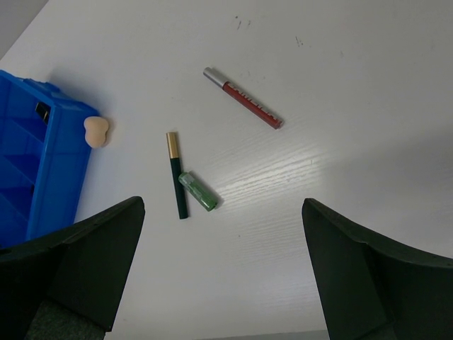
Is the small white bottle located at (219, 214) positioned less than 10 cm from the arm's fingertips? small white bottle not visible
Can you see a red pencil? yep
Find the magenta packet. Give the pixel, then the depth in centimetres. not in view
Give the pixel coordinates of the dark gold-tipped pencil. (175, 178)
